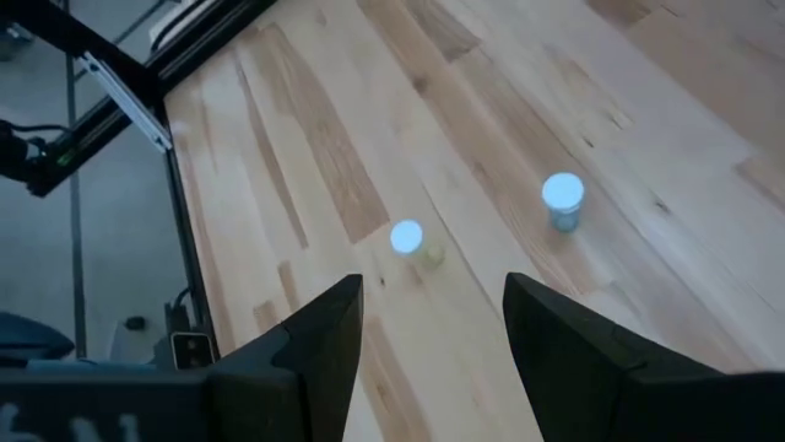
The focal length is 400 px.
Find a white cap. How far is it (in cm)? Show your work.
Location: (407, 231)
Opposite edges: (406, 220), (406, 253)
Apparent span = 253 − 220 = 33 px
Physical span ≈ 2.6 cm
Depth = focal length × physical span / apparent span = 400 × 2.6 / 33 = 31.5 cm
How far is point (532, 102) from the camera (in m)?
0.366
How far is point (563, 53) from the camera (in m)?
0.369
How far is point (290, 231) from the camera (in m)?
0.435
